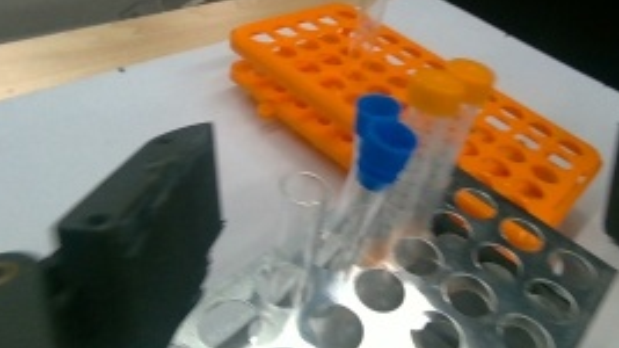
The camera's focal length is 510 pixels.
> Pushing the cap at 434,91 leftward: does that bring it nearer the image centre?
Yes.
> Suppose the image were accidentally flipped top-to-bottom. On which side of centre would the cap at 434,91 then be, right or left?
Right.
